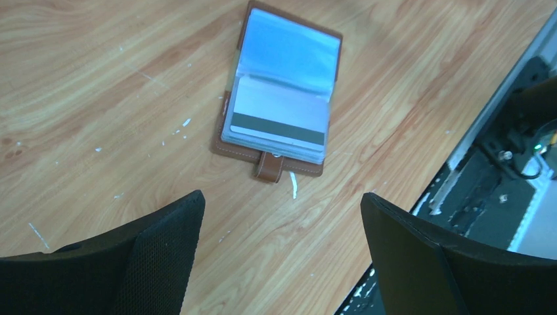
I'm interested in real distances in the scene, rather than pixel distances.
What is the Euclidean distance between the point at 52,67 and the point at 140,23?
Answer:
~8 centimeters
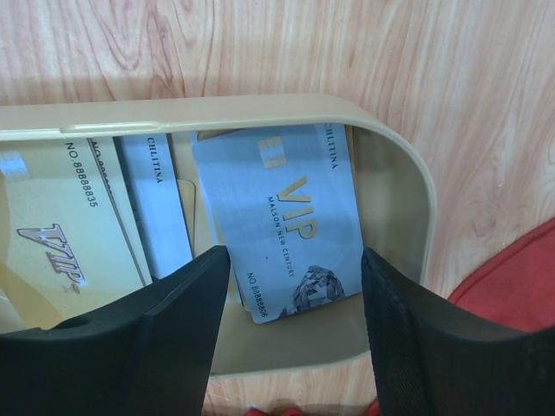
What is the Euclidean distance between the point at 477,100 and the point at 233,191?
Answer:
~10 centimeters
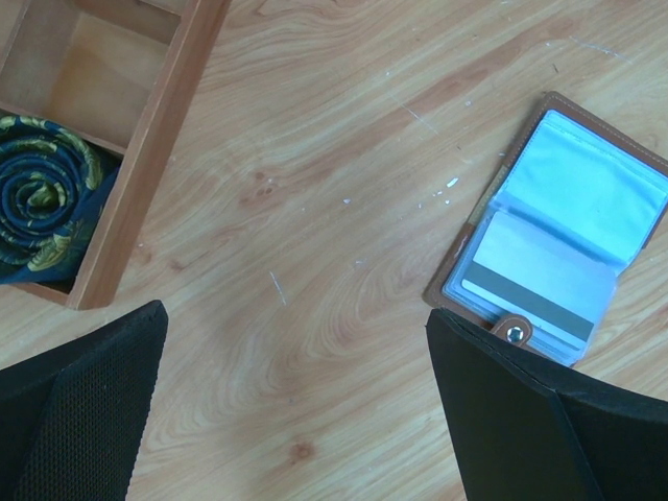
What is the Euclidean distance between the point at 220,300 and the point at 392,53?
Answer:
~20 centimeters
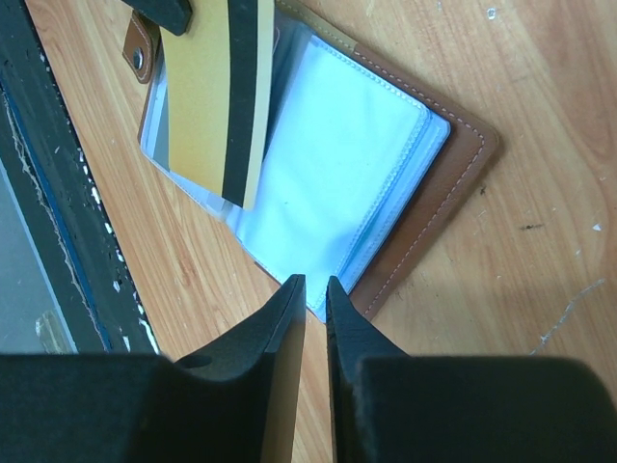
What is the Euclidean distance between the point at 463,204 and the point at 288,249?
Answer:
~7 centimeters
